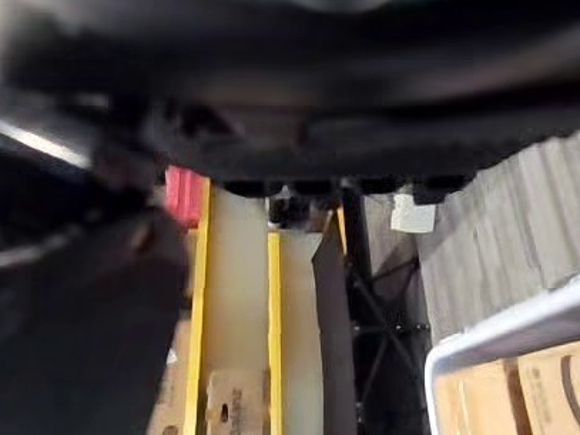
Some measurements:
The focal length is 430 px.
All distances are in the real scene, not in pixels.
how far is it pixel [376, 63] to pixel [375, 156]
roughly 0.017 m
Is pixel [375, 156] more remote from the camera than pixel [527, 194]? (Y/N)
N
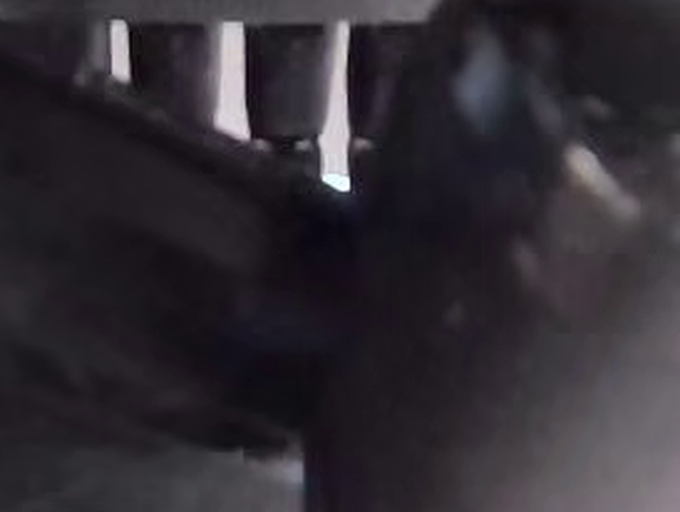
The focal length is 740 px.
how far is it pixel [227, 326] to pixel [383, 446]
roughly 0.018 m
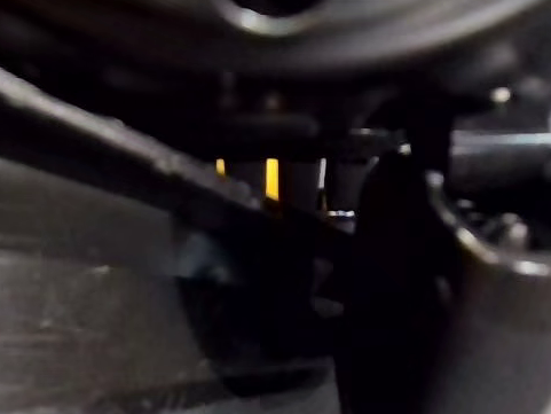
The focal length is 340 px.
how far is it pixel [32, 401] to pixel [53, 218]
roughly 0.033 m
